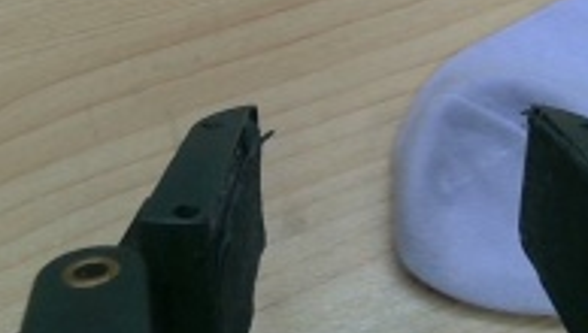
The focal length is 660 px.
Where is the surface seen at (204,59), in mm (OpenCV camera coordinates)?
(-23, -28, 171)

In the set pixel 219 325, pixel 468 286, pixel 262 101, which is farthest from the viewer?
pixel 262 101

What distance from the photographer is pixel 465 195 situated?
148mm

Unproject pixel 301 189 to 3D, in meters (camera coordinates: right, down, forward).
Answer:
(0.002, 0.005, 0.154)

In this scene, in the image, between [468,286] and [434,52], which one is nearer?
[468,286]

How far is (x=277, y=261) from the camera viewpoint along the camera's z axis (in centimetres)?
14.7

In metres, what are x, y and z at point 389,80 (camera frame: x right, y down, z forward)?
(0.025, -0.022, 0.167)

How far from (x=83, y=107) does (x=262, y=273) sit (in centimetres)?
6.2

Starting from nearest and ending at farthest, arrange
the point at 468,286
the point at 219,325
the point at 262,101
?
the point at 219,325 → the point at 468,286 → the point at 262,101

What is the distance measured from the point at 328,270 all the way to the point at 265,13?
0.240ft

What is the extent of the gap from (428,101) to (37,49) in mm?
102

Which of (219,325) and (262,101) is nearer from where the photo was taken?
(219,325)

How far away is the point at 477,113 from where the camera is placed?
0.490 feet

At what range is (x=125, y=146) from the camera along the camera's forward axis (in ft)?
0.524

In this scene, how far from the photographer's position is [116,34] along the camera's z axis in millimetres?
174

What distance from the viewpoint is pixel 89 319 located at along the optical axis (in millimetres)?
62

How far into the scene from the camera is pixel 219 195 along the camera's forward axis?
0.078 meters

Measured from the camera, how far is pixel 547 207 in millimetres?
92

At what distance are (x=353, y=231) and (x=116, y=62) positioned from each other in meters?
0.076

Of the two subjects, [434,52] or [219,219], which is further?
[434,52]

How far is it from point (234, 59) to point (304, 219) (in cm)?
4.8

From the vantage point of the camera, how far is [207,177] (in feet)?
0.264
